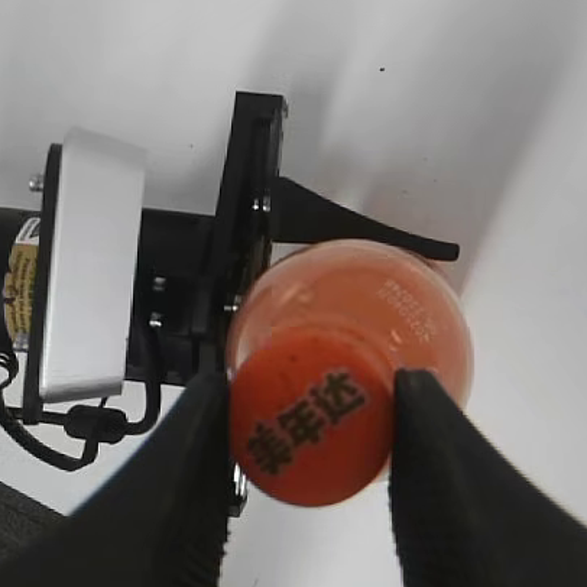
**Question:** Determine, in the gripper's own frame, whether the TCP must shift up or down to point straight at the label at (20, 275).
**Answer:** down

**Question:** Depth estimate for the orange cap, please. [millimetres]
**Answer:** ~115 mm

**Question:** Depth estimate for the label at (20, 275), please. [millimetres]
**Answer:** ~254 mm

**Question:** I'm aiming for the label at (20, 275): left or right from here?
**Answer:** left

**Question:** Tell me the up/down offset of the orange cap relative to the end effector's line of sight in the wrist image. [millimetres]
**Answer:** up by 8 mm

